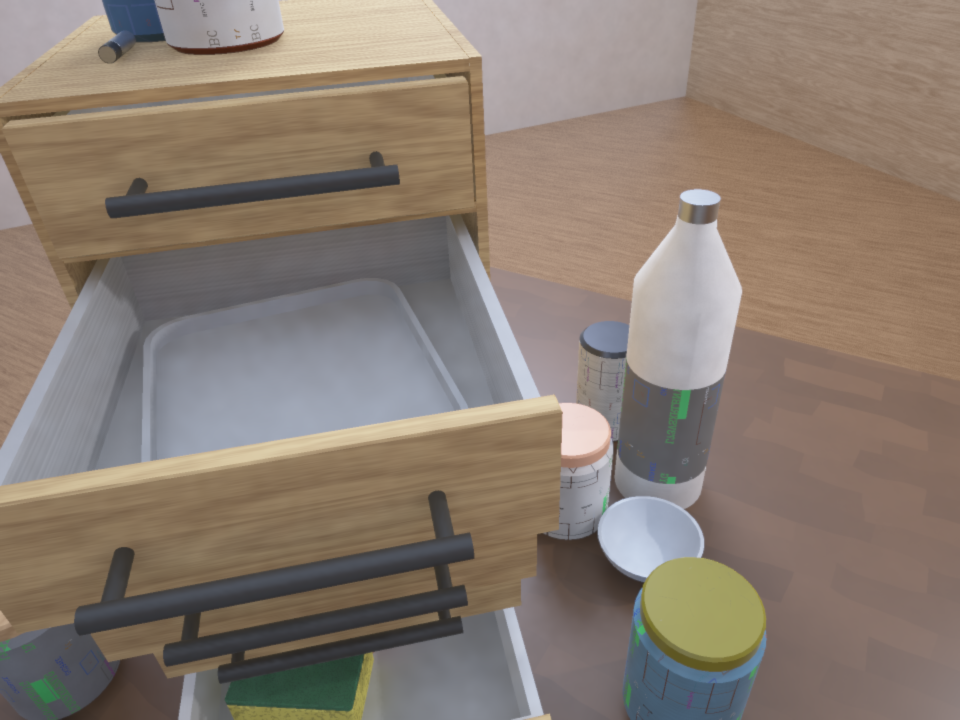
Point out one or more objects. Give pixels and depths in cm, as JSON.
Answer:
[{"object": "bottle", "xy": [677, 357], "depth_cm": 58.3}, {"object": "bowl", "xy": [647, 535], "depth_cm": 66.6}]

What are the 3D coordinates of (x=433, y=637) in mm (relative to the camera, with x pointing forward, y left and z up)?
(445, 30, -176)

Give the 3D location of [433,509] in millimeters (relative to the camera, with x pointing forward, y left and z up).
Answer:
(300, 20, -64)

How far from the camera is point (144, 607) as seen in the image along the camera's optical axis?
0.265 m

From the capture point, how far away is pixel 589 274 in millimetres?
2706

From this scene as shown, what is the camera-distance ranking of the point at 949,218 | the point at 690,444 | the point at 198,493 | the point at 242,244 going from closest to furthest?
the point at 198,493, the point at 242,244, the point at 690,444, the point at 949,218

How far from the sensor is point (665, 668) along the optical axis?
45.3 cm

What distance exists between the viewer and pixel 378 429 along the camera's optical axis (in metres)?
0.290

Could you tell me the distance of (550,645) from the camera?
58.3 centimetres

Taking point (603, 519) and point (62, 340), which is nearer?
point (62, 340)

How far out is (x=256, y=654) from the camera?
1.563 feet

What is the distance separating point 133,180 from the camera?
388 millimetres

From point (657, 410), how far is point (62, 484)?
0.473 m

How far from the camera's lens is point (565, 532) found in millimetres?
658

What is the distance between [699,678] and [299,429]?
0.294 meters

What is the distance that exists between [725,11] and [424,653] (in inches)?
170.78

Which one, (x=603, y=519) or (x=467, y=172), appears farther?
(x=603, y=519)

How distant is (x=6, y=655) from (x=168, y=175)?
1.188 ft
